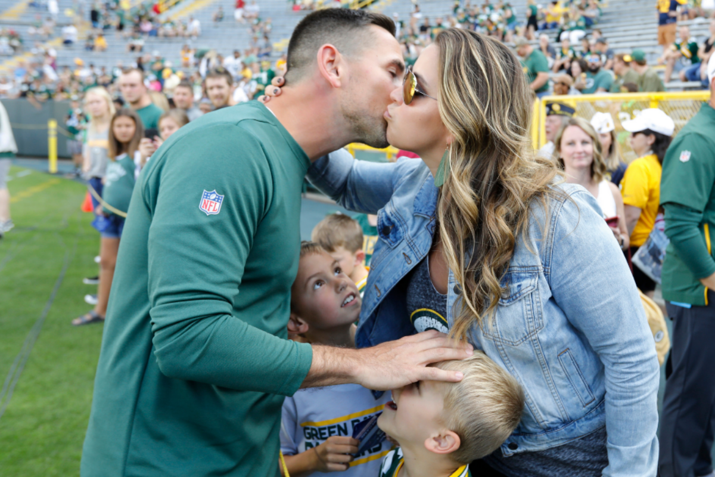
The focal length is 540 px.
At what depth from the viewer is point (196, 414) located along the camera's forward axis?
4.89 feet

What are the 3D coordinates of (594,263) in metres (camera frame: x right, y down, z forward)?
(0.60, 0.06, 1.36)

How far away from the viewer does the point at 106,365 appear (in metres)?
1.55

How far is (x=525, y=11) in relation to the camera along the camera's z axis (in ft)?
68.5

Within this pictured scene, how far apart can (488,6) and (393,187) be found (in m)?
20.1

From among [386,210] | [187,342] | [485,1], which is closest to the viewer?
[187,342]

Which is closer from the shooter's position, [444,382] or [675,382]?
[444,382]

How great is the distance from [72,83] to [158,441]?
25543 millimetres

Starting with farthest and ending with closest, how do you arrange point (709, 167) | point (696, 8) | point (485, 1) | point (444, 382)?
point (485, 1) → point (696, 8) → point (709, 167) → point (444, 382)

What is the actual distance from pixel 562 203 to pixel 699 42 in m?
14.6

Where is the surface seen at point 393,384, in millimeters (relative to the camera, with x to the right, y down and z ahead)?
(97, 393, 1462)

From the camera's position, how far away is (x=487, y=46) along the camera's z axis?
1.54 metres

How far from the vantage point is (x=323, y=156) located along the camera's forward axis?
2129mm

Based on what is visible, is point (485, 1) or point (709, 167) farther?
point (485, 1)

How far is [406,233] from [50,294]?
5.96 m

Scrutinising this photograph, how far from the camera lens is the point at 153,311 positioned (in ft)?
4.24

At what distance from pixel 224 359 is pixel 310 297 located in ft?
2.76

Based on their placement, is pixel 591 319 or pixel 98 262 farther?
pixel 98 262

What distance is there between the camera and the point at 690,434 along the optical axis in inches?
116

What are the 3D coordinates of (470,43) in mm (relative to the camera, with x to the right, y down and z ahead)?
(317, -548, 1524)

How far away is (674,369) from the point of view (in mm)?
3002

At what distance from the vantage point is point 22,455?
3391 mm

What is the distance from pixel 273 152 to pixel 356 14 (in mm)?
701
